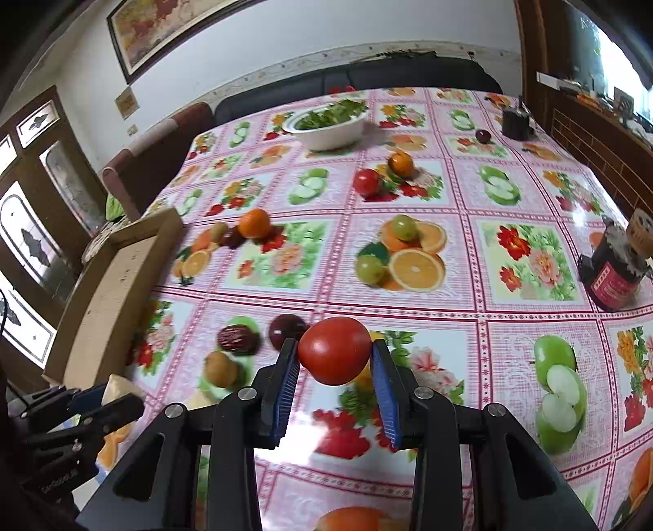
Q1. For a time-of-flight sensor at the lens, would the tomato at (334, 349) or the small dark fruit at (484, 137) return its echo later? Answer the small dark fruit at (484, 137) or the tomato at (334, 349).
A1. The small dark fruit.

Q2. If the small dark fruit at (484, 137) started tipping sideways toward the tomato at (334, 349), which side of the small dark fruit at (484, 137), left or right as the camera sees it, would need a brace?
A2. Left.

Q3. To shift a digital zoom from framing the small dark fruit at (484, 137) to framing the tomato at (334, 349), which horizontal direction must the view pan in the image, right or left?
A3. Left.

